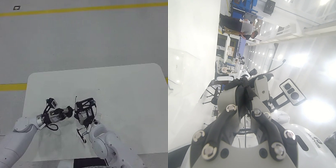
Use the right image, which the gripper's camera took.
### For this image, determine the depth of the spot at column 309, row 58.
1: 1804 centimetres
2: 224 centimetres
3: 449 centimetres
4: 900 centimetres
3: 449 centimetres

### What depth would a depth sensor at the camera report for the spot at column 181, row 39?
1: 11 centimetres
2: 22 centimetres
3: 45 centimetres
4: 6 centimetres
2: 22 centimetres

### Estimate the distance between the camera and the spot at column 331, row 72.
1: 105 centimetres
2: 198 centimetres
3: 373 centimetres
3: 373 centimetres

